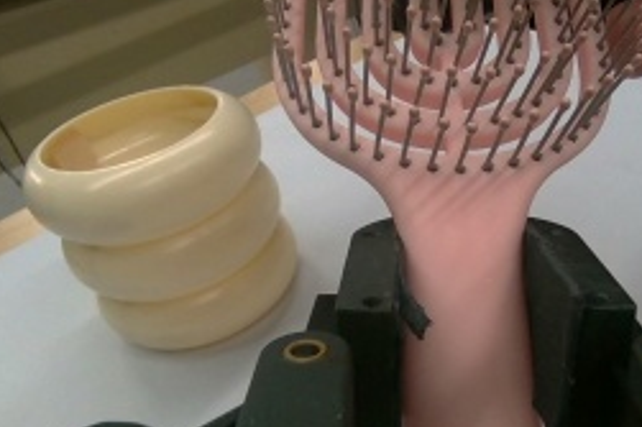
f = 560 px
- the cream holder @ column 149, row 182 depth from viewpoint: 0.215 m
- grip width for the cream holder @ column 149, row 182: 0.096 m
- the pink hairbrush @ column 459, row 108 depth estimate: 0.093 m
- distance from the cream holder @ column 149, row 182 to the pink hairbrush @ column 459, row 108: 0.163 m
